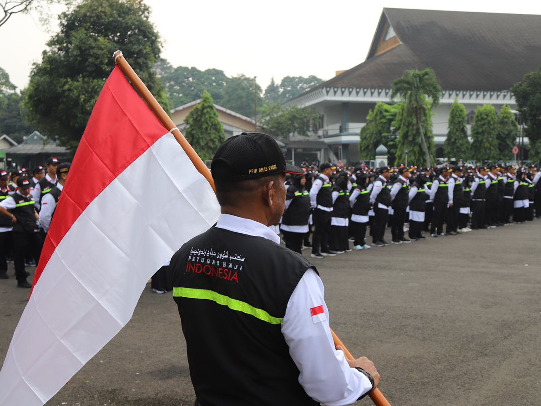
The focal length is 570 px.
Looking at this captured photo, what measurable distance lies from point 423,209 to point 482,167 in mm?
6008

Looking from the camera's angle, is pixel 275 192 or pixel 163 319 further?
pixel 163 319

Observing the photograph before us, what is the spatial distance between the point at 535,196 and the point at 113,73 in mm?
20560

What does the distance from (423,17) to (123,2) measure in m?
45.2

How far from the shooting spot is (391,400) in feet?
16.4

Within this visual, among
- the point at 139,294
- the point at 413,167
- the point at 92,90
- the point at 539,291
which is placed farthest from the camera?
the point at 92,90

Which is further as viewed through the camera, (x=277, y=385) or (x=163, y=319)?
(x=163, y=319)

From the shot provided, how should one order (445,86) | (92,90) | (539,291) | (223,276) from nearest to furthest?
1. (223,276)
2. (539,291)
3. (92,90)
4. (445,86)

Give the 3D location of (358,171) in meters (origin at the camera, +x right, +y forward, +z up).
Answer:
(2.92, 18.90, 1.05)

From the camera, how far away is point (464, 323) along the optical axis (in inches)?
288

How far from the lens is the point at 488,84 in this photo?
184ft

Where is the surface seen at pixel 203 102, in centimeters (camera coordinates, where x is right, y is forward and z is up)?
(-448, 3784, 674)

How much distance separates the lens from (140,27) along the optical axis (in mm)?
25538

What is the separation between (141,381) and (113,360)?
76 centimetres

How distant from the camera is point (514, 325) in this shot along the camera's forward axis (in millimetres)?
7234

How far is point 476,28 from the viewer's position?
63062mm

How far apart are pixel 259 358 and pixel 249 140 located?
2.76 feet

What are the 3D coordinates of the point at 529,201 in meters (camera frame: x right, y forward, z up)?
(9.01, 20.07, 0.04)

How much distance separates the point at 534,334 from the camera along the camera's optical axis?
22.5 feet

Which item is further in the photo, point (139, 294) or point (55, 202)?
point (55, 202)

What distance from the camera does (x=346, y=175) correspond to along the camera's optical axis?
45.5ft

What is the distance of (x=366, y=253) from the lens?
13378mm

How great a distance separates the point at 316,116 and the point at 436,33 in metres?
16.8
